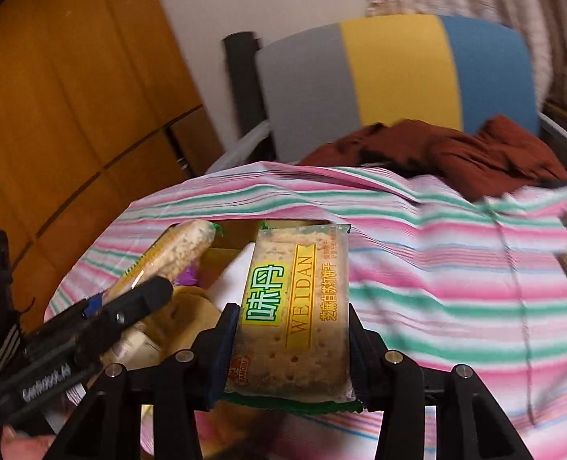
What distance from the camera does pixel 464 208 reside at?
0.855 feet

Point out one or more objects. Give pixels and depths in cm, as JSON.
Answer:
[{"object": "rust-brown garment", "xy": [450, 151], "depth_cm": 28.4}, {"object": "WEIDAN biscuit packet", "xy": [295, 308], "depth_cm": 10.3}]

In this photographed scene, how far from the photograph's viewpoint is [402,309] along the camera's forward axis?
191 mm

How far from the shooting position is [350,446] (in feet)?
0.398

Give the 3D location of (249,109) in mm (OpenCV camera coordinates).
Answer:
(-161, -565, 1057)

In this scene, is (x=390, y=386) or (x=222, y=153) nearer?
(x=390, y=386)

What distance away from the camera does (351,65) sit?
2.372ft

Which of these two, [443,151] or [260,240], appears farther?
[443,151]

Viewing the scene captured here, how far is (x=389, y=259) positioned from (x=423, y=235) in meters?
0.071

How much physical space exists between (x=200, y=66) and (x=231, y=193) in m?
1.144

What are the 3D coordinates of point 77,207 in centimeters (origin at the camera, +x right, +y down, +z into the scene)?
(-75.0, -9.5, 67.3)

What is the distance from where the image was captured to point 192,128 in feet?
3.972

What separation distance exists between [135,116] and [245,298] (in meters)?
1.147

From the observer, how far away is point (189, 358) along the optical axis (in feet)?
0.235

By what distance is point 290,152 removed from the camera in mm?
999

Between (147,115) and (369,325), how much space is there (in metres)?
1.208

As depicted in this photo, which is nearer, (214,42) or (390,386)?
(390,386)

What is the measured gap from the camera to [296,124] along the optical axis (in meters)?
0.928
